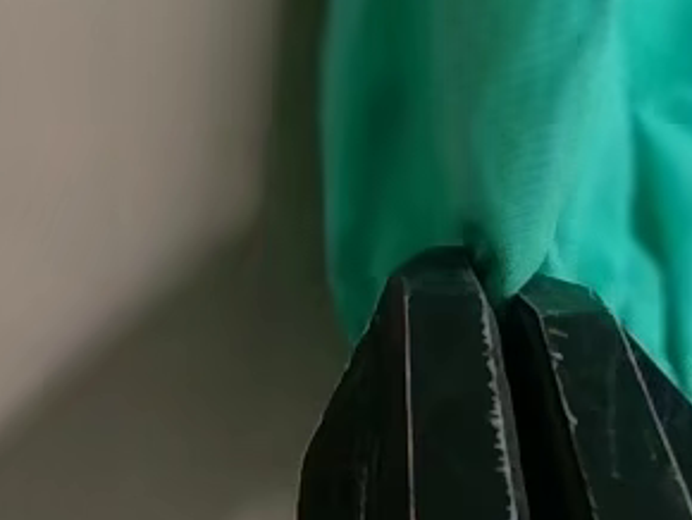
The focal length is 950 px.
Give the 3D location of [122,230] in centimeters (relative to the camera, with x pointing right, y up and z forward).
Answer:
(-2.2, 0.3, 9.5)

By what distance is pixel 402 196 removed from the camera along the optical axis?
0.302 ft

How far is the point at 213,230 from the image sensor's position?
10.3 centimetres

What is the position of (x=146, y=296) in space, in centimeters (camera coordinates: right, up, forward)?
(-2.0, -0.4, 9.7)

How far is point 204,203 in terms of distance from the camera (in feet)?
0.333

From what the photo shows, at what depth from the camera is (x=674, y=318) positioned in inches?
5.08

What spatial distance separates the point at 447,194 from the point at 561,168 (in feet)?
0.036

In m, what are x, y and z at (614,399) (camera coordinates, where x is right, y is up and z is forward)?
(0.019, -0.010, 0.067)

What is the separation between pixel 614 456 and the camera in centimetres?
6.3

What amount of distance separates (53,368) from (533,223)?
4.7cm

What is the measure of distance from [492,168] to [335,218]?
0.068 feet

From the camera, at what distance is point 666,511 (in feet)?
0.196

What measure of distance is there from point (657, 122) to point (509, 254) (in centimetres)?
6.0

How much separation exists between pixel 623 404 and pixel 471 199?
2.5 centimetres

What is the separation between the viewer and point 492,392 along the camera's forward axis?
0.219 ft

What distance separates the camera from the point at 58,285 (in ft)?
0.295

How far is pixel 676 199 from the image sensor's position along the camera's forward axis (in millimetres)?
127
